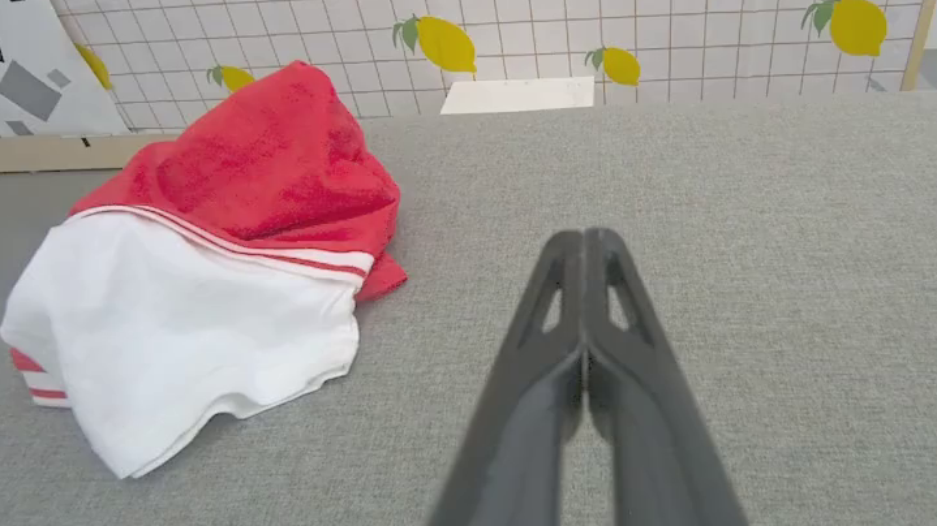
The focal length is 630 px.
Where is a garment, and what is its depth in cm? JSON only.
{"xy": [180, 320], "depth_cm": 25.7}
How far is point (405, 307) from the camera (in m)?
0.29
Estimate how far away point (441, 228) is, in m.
0.34
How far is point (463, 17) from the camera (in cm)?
92.3
